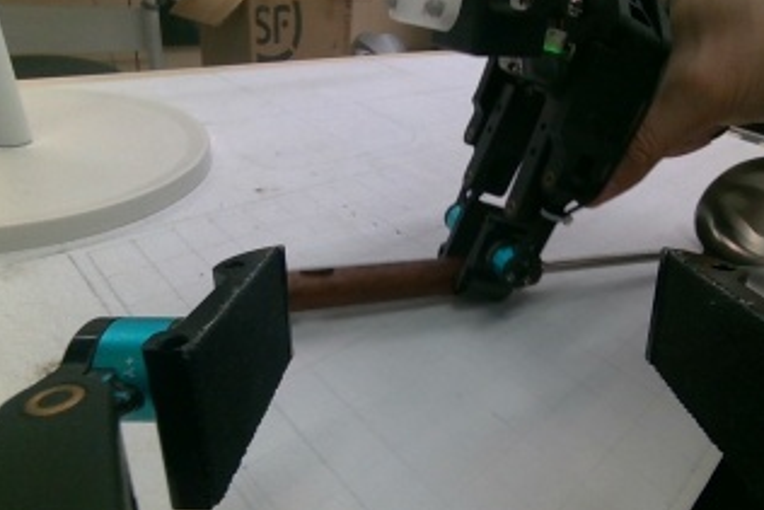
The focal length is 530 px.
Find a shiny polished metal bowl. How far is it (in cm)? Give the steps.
Location: (760, 211)
Opposite edges: (761, 158), (761, 267)
Apparent span = 267 - 158 = 109 px
Actual span: about 6.4 cm
Distance from the camera = focal length * actual span / apparent span = 530 * 6.4 / 109 = 31.1 cm
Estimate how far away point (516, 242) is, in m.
0.220
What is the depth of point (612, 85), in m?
0.185
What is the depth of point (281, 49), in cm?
188.0
